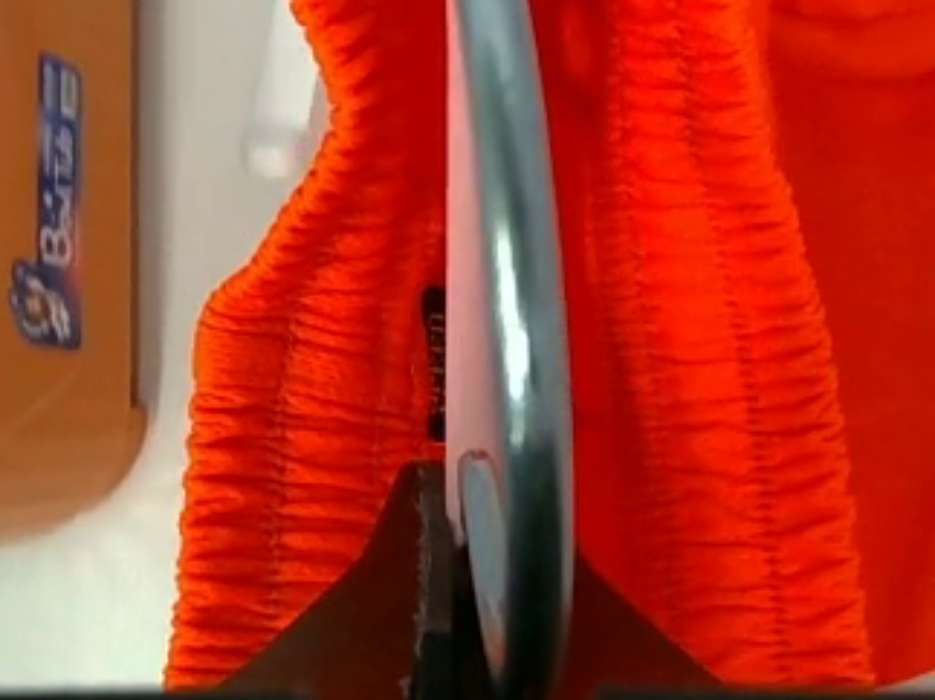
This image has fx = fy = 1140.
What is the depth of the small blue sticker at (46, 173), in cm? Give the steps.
Actual span ~ 11.8 cm
Edges: (44, 345), (48, 56)
Span in pixels = sqrt((48 - 44)**2 + (345 - 56)**2) = 289 px
Depth = focal length * actual span / span in pixels = 1140 * 11.8 / 289 = 46.5 cm
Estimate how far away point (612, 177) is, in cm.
16.7
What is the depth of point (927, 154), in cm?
39.8
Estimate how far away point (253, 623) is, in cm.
16.1
